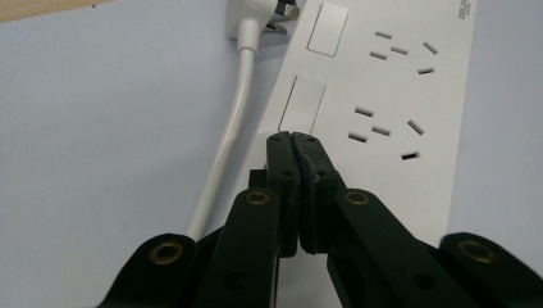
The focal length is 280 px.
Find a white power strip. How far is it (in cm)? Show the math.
Position in the image: (370, 89)
Edges: (279, 74), (460, 124)
Size in pixels = √((460 − 279)² + (124 − 74)²) = 188 px
Real size ≈ 8.4 cm
Depth = focal length × real size / size in pixels = 280 × 8.4 / 188 = 12.5 cm
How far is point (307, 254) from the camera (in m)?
0.090
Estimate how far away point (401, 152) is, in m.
0.117
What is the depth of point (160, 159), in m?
0.137
